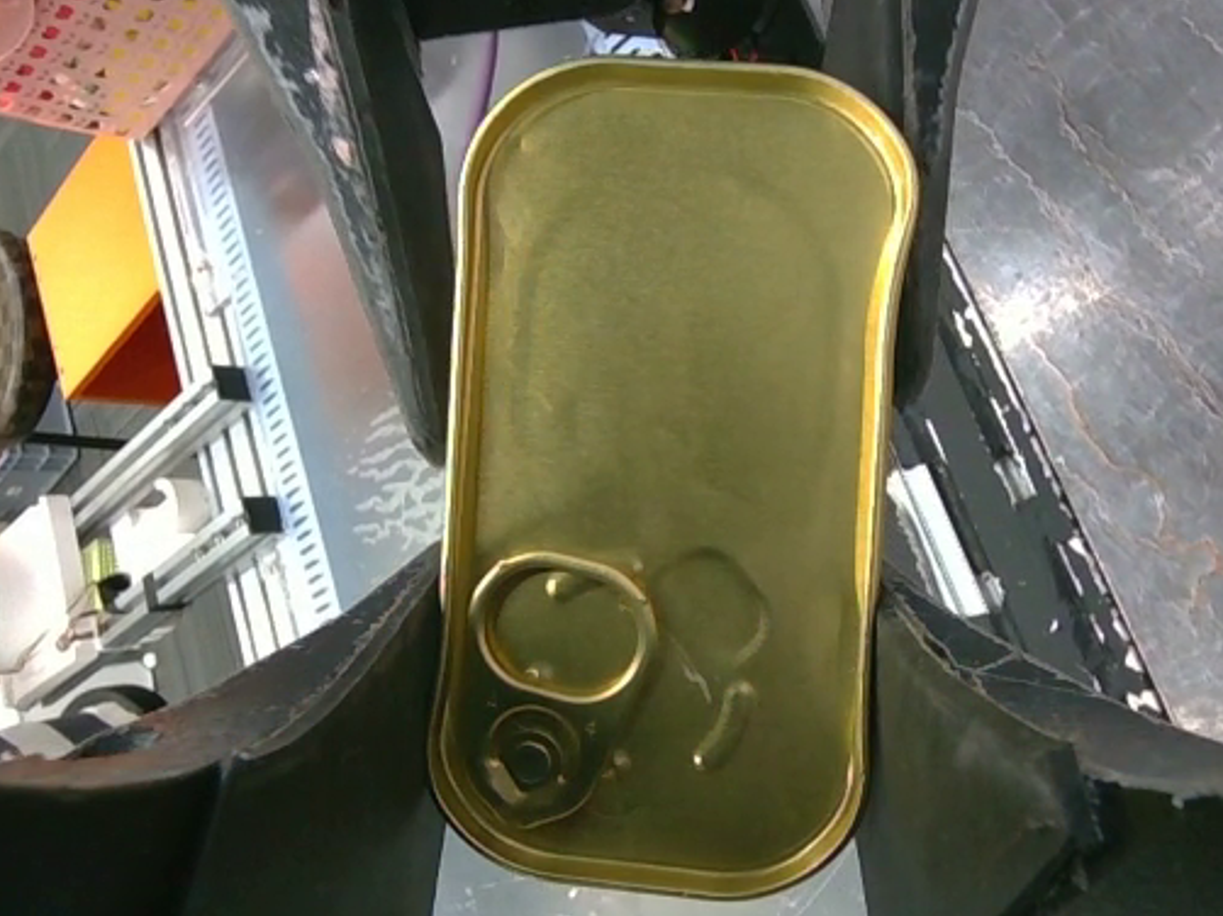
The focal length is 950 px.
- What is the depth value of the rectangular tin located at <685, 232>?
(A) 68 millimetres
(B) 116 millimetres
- B
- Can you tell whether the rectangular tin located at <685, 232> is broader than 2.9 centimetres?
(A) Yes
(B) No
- A
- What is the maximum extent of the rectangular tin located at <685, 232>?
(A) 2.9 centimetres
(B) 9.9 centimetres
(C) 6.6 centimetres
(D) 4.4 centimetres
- B
